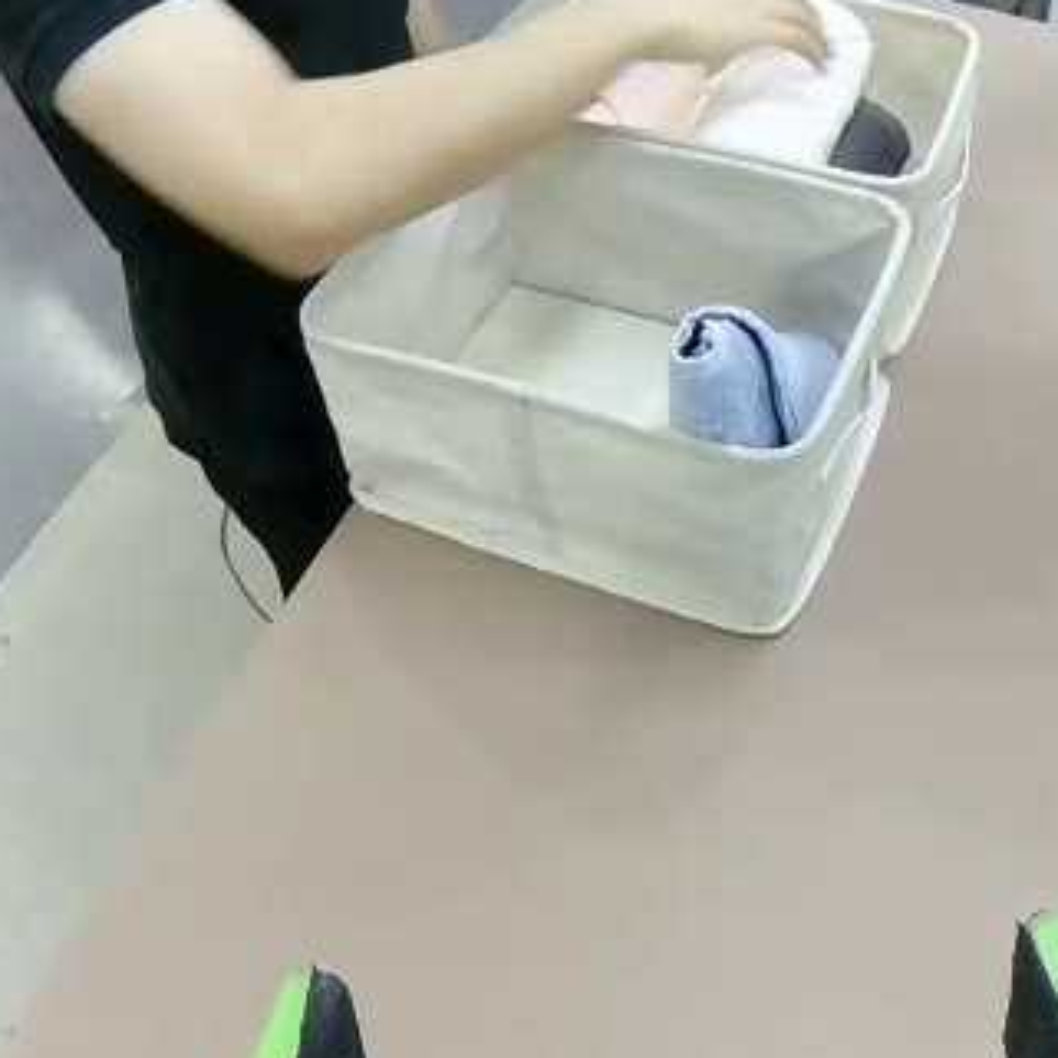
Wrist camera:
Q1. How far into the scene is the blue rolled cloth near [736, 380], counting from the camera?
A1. 50.5cm.

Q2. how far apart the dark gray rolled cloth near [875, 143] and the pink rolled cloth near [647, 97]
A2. 16.8cm.

